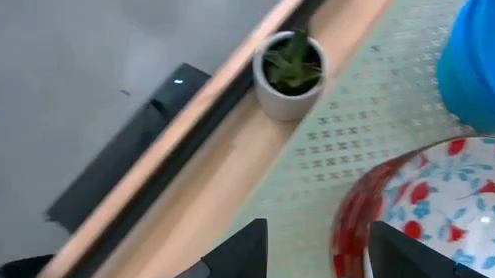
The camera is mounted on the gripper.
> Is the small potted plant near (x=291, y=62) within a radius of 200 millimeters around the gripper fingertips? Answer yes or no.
no
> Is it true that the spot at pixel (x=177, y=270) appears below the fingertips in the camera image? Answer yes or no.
yes
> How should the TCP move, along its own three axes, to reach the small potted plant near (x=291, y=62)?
left by 15 millimeters, up by 56 millimeters, forward by 249 millimeters
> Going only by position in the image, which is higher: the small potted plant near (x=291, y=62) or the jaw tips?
the small potted plant near (x=291, y=62)
